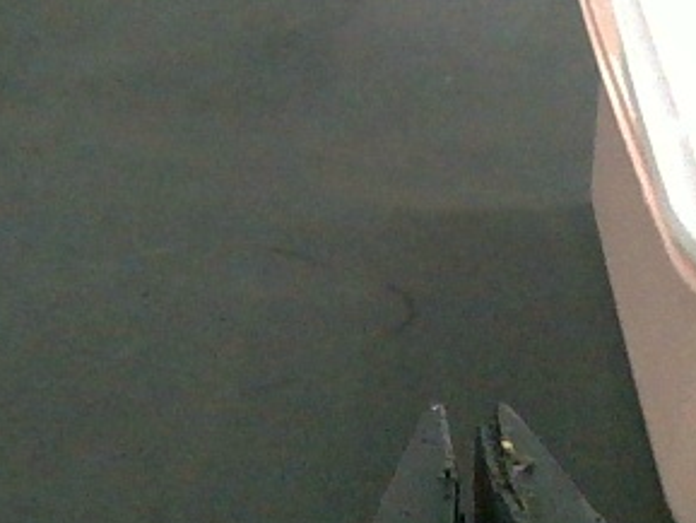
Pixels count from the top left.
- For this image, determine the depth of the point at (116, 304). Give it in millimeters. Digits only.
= 490
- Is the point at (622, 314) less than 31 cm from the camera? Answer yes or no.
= no
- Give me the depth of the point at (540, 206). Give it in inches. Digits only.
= 22.1
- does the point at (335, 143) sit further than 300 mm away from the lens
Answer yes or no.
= yes
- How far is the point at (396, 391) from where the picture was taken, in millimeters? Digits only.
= 433
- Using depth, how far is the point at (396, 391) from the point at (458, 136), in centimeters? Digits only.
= 25.6
